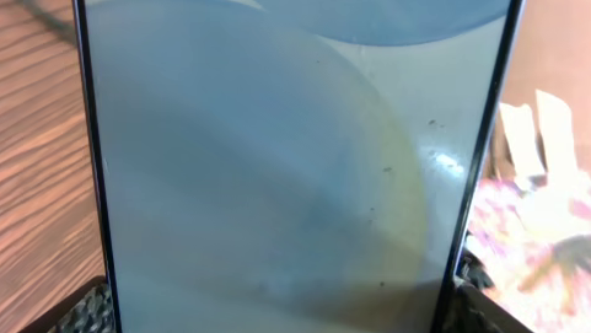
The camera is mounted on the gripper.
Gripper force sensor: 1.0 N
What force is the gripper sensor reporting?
1.0 N
What depth does the camera see the point located at x=295, y=182 at?
~8.3 cm
Looking at this photo, what's the depth of pixel x=519, y=258?
~100.5 cm
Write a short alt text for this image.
Close view of a glossy panel with dark edges in front of a brown wooden surface and a blurred, bright background.
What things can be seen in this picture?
There is a shiny, grey-blue panel with dark edges, a brown wood-grain surface, some dark textured parts along the bottom, and blurry pink and white shapes on the right.
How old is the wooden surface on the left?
The photo can't show how old the wooden surface is.
